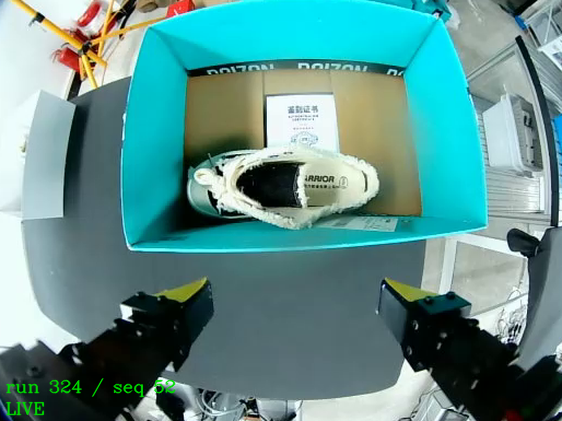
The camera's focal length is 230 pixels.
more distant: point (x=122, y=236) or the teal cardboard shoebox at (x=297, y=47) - point (x=122, y=236)
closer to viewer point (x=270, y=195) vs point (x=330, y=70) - point (x=270, y=195)
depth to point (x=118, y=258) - 0.375 m
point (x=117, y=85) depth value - 0.364 m
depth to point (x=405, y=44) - 0.239 m
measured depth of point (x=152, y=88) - 0.241 m
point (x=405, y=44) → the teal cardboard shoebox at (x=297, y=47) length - 0.166 m
